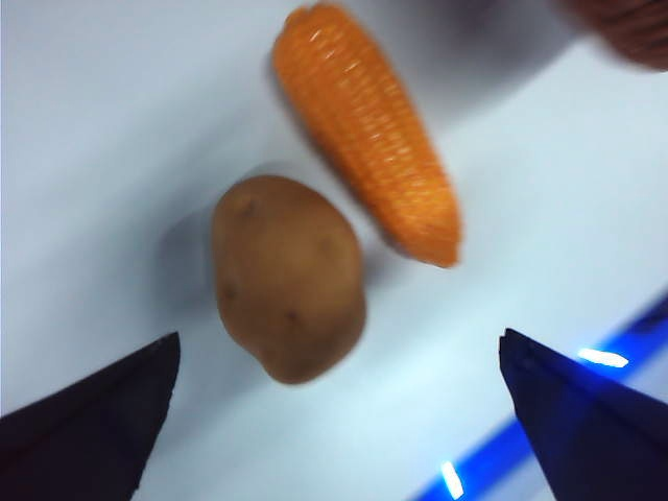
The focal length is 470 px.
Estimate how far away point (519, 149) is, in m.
0.251
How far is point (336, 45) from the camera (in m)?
0.202
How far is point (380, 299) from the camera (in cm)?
24.7
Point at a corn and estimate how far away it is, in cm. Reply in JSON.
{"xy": [339, 82], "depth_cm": 20.2}
